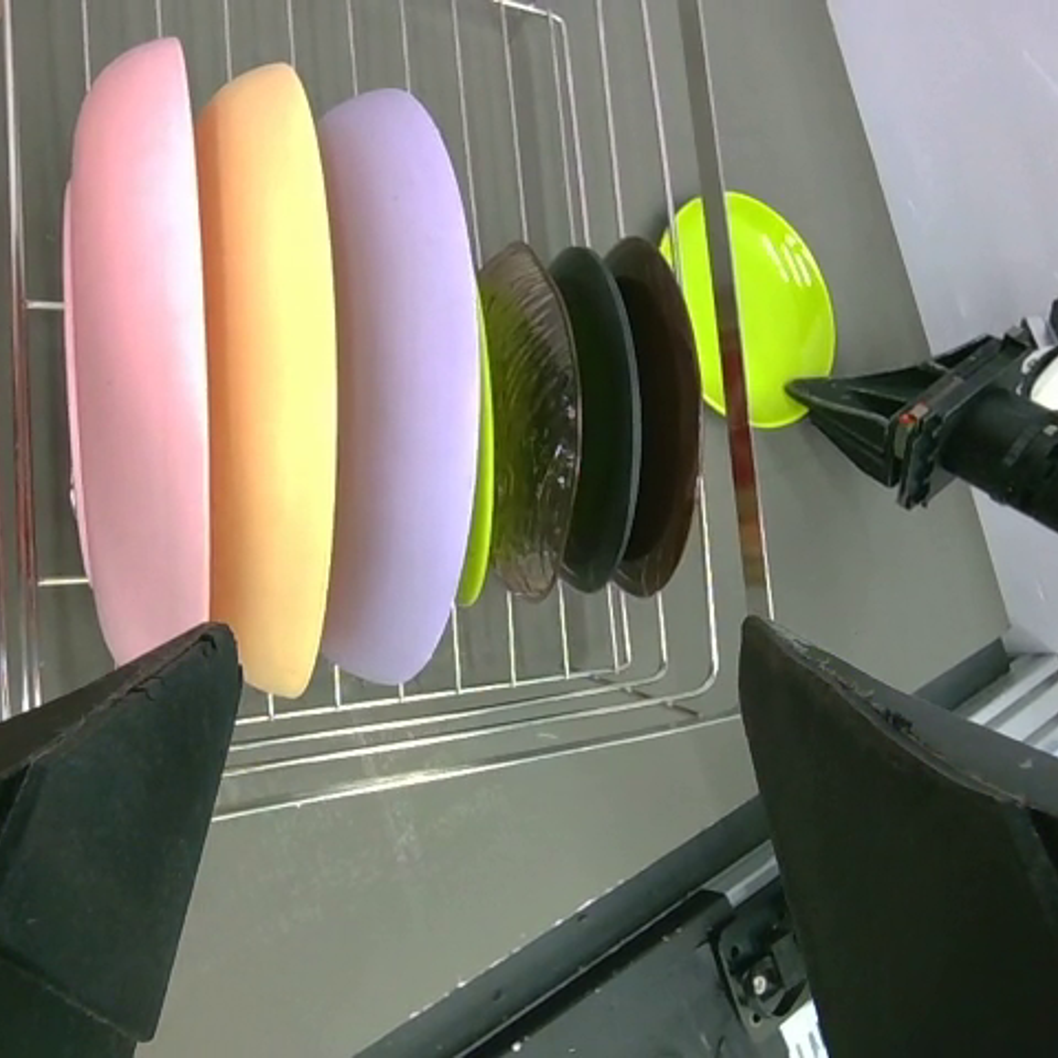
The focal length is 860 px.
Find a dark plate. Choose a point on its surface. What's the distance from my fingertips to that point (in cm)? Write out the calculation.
Where the fingertips would meet: pixel (484, 641), depth ≈ 14.9 cm
Dark plate: pixel (602, 519), depth ≈ 33.2 cm
Ahead = object depth − fingertip depth = 33.2 − 14.9 = 18.3 cm
Right of the fingertips ≈ 4.7 cm
Down from the fingertips ≈ -2.4 cm
Straight-line distance = √(ahead² + right² + down²) = √(18.3² + 4.7² + (-2.4)²) = 19.0 cm
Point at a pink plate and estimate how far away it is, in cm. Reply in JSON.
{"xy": [137, 243], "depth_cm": 18.6}
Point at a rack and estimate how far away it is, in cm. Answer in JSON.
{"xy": [567, 673], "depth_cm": 46.1}
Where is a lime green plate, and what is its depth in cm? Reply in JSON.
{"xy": [787, 318], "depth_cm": 56.5}
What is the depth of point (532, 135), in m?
0.490
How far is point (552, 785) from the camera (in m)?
0.450
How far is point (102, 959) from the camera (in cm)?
9.8
